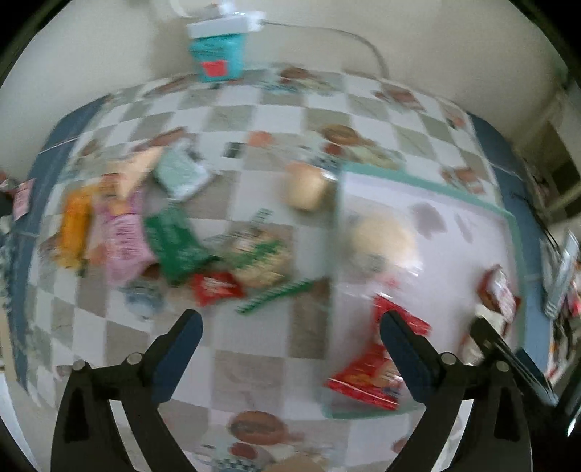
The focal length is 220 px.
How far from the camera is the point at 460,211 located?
22.9 centimetres

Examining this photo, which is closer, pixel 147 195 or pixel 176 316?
pixel 176 316

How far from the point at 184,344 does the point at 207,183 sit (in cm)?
18.6

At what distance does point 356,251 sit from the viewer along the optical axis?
0.557ft

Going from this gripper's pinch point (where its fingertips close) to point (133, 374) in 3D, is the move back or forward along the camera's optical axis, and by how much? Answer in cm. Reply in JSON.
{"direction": "back", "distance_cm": 7.6}

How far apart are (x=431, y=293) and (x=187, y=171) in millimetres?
283

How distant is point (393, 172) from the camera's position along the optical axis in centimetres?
20.5

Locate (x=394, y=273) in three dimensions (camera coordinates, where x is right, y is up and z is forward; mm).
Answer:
(83, -19, 164)

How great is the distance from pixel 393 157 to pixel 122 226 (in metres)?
0.322

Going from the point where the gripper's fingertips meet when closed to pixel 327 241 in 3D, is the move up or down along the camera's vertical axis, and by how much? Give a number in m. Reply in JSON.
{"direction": "up", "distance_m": 0.042}

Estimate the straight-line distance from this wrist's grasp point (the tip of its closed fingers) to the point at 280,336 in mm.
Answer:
67

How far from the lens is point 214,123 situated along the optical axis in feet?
0.835

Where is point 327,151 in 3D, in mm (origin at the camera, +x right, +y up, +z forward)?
(45, 116, 244)

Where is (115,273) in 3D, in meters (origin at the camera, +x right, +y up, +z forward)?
(-0.166, -0.023, 0.164)

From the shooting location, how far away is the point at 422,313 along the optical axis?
0.625 ft

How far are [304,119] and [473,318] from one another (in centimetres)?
32.9

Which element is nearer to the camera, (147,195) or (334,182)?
(334,182)

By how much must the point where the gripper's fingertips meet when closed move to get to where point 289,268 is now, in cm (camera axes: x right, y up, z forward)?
(0.0, 1.8, 7.1)

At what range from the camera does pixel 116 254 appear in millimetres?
163

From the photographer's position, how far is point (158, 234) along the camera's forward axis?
0.181 meters

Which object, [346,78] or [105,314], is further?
[346,78]

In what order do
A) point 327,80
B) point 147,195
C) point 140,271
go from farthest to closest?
1. point 327,80
2. point 147,195
3. point 140,271

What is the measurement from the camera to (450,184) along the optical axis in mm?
243

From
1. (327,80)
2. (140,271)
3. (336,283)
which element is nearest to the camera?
(336,283)

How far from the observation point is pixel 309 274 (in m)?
0.201

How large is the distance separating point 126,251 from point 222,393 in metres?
0.157

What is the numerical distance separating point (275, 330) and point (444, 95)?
1.838 ft
